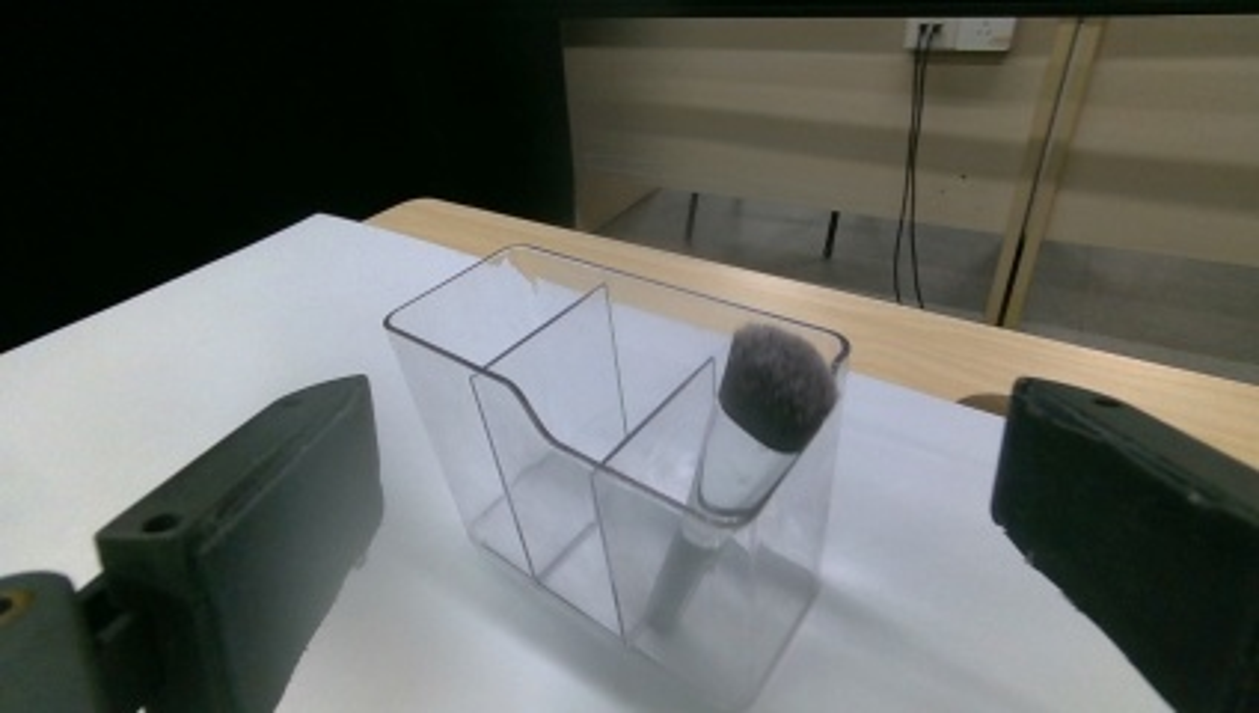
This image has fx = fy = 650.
Guess how far the organizer is from the lens. (in centimeters)
20.7 centimeters.
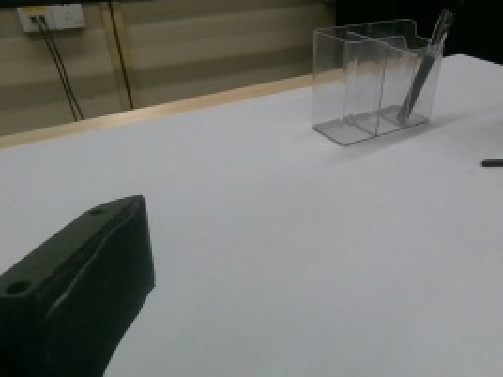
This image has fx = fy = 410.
Guess how far the organiser is from the lens. (in centimeters)
39.0 centimeters.
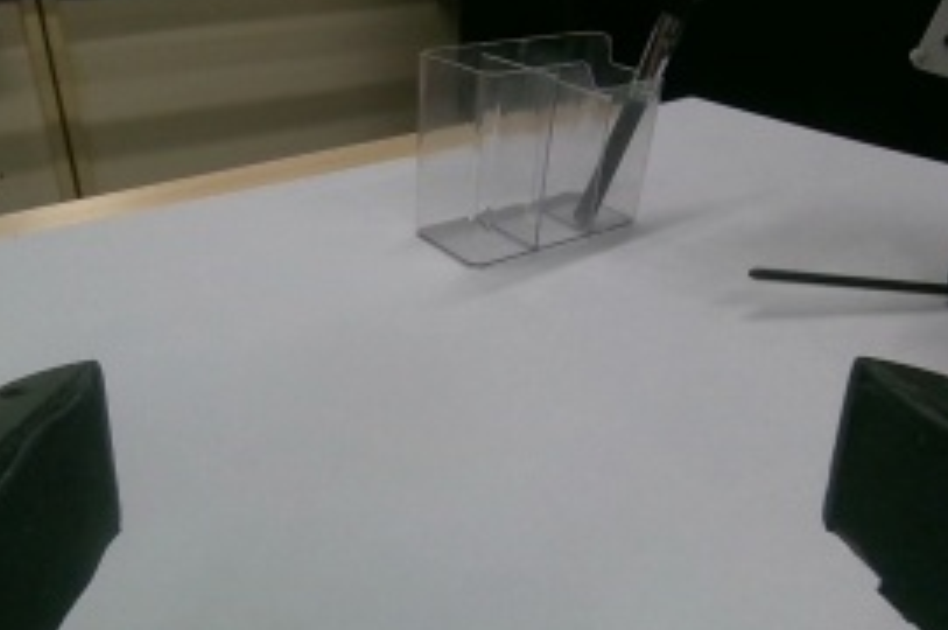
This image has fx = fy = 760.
Guess how far the organiser is from the lens. (in centimeters)
37.0 centimeters.
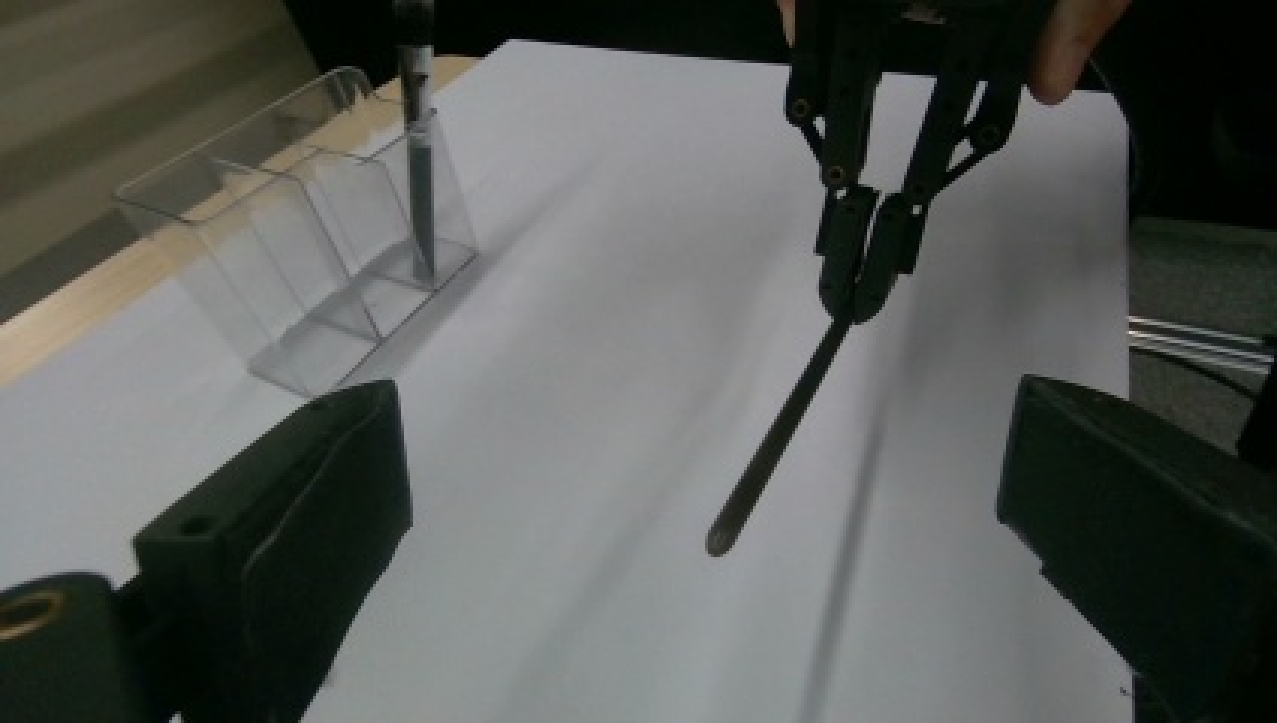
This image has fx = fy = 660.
Guess how far the organiser is from the lens. (in centimeters)
25.6 centimeters.
